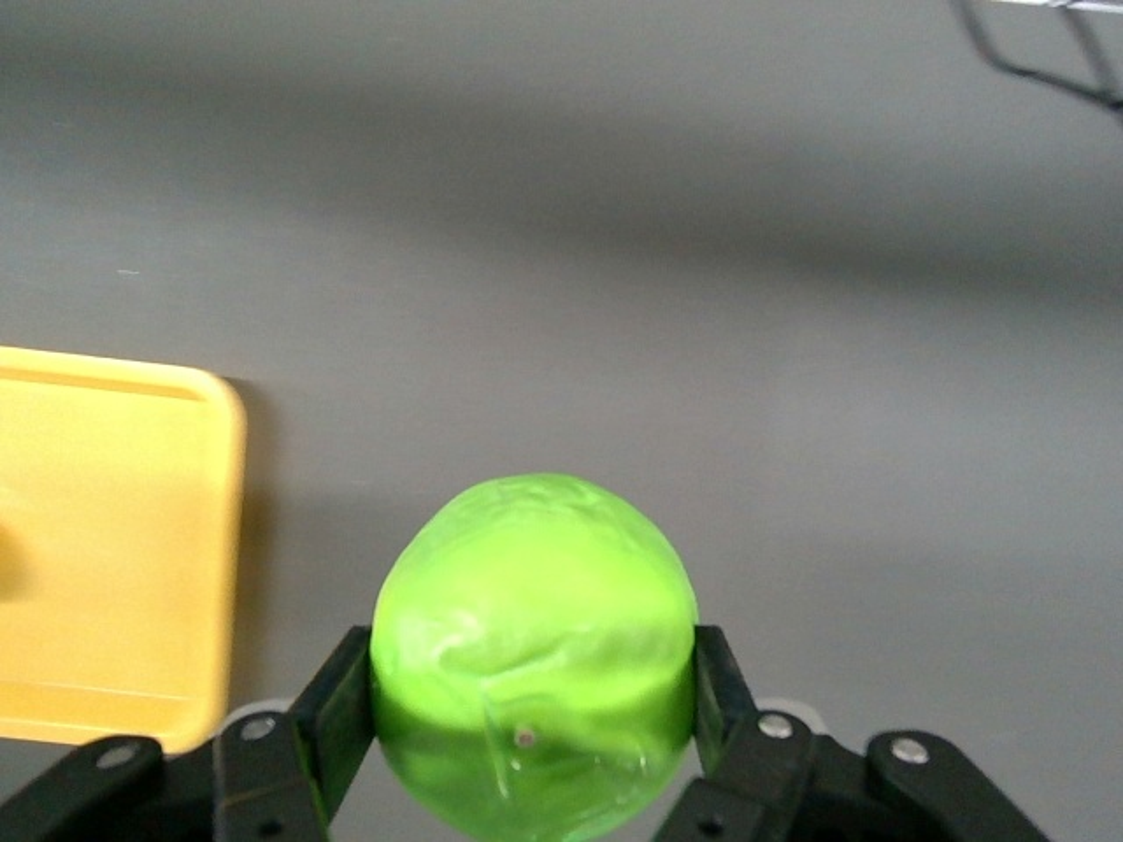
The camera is 0.468 m above the tabletop.
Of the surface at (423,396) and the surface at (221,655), the surface at (423,396) is lower.
